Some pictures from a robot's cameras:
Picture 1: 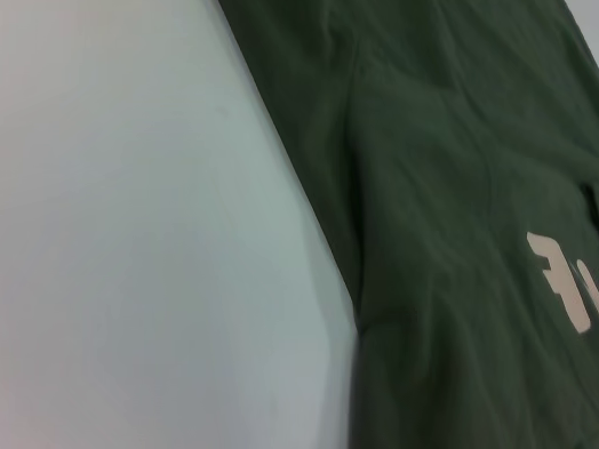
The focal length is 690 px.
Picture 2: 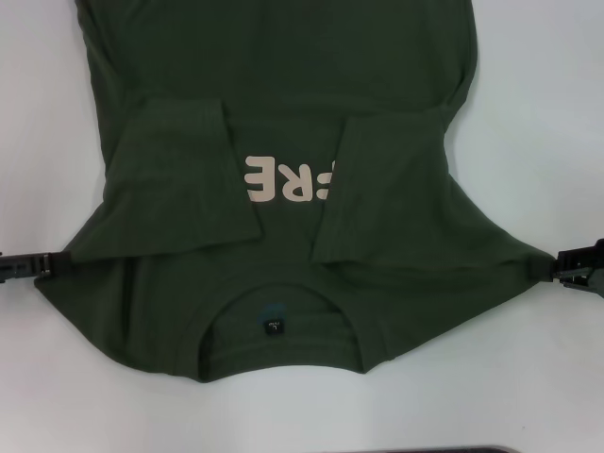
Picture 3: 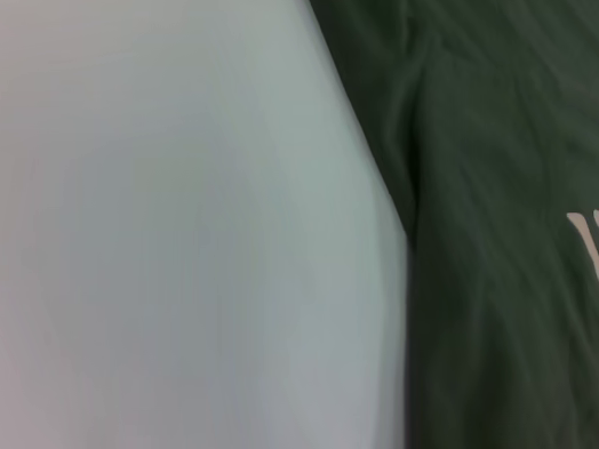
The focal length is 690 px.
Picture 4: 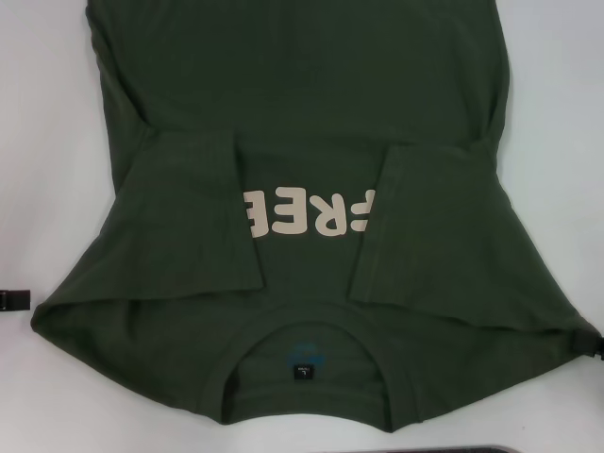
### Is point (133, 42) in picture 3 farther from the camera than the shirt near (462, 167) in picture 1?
no

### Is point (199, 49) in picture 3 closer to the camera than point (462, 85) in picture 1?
yes

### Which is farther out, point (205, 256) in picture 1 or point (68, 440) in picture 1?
point (205, 256) in picture 1

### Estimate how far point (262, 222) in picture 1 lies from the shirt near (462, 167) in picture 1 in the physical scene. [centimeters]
13.9 cm

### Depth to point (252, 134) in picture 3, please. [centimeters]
24.1 cm

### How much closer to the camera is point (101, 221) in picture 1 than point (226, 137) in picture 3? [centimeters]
3.5 cm

